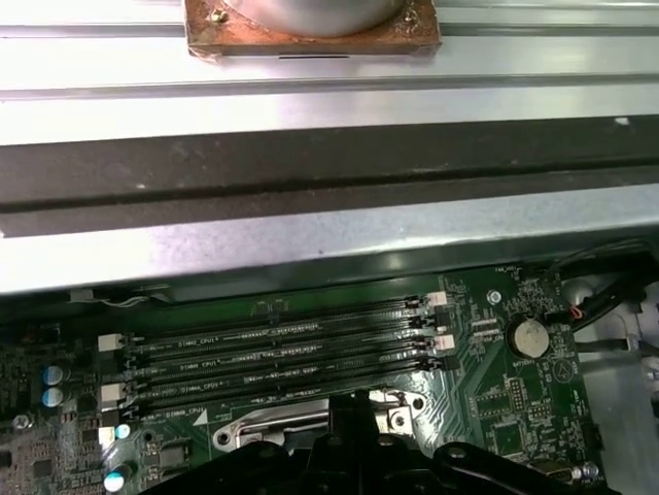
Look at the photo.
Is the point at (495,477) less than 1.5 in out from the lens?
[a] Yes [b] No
[b] No
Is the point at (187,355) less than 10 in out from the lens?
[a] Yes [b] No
[a] Yes
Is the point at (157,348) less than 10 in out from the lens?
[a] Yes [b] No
[a] Yes
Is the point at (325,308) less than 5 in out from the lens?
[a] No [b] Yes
[a] No
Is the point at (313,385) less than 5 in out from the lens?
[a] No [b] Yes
[a] No
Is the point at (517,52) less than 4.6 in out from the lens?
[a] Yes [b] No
[b] No
